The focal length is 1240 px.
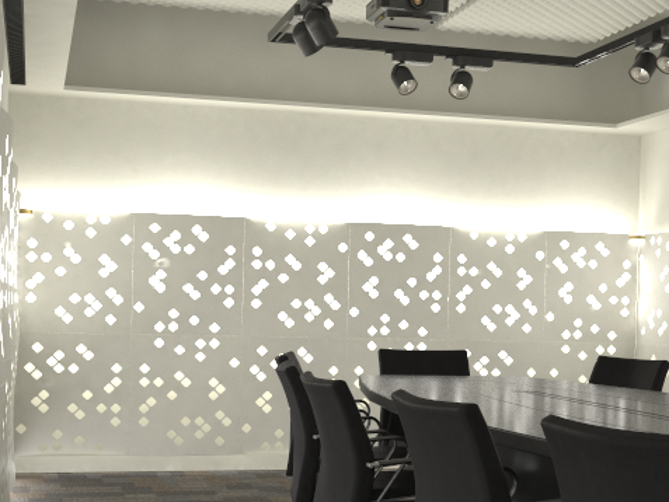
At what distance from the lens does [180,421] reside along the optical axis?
6.73 m

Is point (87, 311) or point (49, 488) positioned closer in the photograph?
point (49, 488)

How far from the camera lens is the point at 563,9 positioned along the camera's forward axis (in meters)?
6.44

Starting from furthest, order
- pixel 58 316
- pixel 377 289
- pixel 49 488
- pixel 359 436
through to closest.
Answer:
1. pixel 377 289
2. pixel 58 316
3. pixel 49 488
4. pixel 359 436

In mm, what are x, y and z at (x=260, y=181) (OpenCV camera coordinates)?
(-414, -386, 7032)

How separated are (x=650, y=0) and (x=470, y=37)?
4.54ft

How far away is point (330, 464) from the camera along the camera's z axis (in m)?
3.32

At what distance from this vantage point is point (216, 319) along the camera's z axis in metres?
6.81

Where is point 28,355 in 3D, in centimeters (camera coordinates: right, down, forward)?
(-160, 55, 656)

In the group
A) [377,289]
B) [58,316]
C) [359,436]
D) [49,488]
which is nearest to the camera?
[359,436]

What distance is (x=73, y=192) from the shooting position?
6791mm

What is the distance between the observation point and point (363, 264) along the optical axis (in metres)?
7.01

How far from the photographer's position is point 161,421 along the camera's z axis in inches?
264

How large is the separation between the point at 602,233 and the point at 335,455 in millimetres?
4413

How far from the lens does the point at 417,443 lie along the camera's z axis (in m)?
2.75

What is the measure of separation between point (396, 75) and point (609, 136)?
2.48 meters

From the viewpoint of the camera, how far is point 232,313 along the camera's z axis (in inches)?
269

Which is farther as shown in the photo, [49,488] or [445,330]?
[445,330]

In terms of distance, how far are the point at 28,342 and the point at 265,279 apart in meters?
1.30

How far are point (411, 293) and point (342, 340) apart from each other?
0.48 m

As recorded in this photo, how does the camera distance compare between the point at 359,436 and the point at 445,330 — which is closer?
the point at 359,436

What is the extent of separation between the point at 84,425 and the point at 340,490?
12.0 feet

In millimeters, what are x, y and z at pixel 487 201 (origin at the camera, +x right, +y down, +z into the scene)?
(903, -292, 7345)
